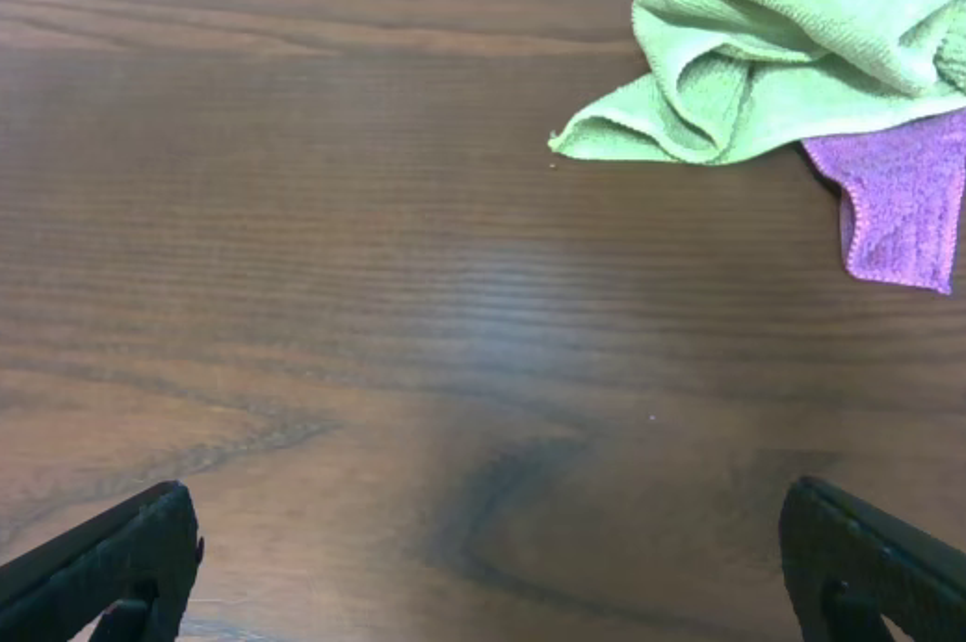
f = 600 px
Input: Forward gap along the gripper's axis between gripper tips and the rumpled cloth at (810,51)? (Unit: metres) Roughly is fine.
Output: 0.18 m
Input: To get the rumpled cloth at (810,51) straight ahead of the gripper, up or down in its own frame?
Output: Up
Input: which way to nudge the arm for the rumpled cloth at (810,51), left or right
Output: Right
